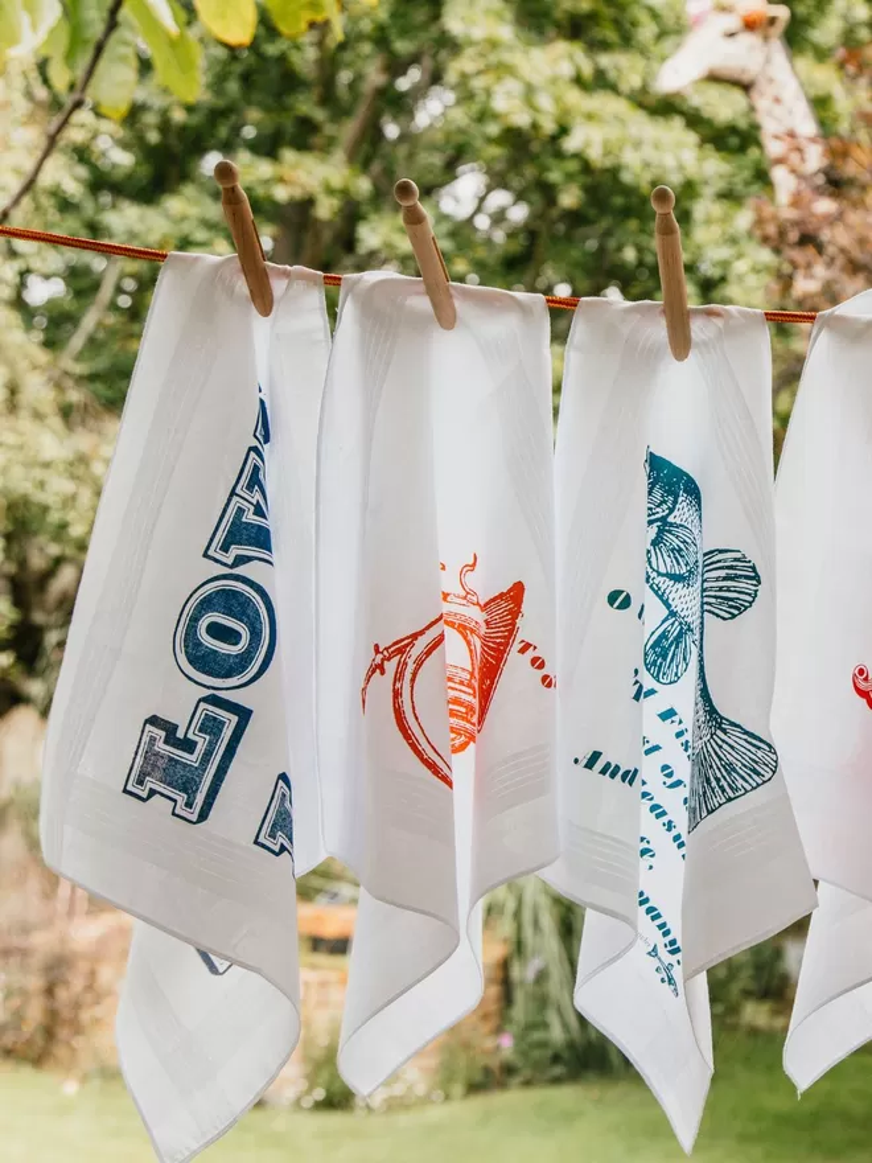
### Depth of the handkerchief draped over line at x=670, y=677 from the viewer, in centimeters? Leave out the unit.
119

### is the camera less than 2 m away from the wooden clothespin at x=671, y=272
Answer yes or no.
yes

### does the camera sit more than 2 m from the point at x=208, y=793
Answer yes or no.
no

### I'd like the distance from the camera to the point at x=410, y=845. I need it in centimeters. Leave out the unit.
112

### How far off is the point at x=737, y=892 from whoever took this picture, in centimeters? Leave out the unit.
115

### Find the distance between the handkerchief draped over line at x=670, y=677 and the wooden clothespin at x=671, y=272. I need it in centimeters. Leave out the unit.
25

